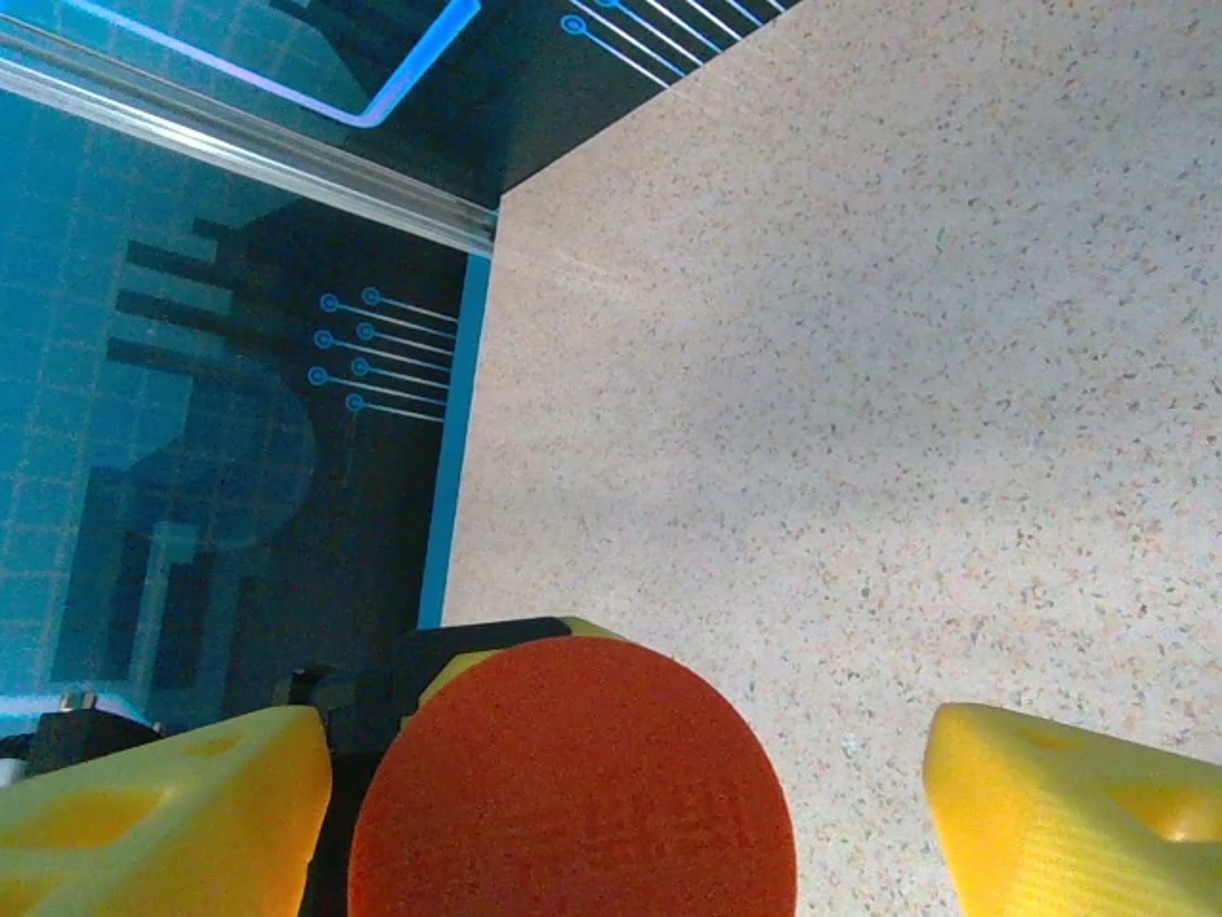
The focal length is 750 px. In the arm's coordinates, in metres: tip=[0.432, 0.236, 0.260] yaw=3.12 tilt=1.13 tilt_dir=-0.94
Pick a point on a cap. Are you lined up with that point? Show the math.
Cap: at (575, 791)
Going straight down, the gripper lands at: (624, 743)
Offset right in the image ≈ 0.002 m
Offset up in the image ≈ -0.005 m
Image right, in the arm's axes = (cos(yaw), sin(yaw)) = (cos(3.12), sin(3.12)) = (-1.000, 0.022)
Image up, in the arm's axes = (-sin(yaw), cos(yaw)) = (-0.022, -1.000)
Move = offset right × image right + offset up × image up = 0.002 × (-1.000, 0.022) + (-0.005) × (-0.022, -1.000) = (-0.002, 0.005) m
Goal = tip + move = (0.432, 0.236) + (-0.002, 0.005) = (0.430, 0.241) m
Distance to move = √((-0.002)² + 0.005²) = 0.005 m
Lined up (within 0.02 m)? 0.005 < 0.02, so yes
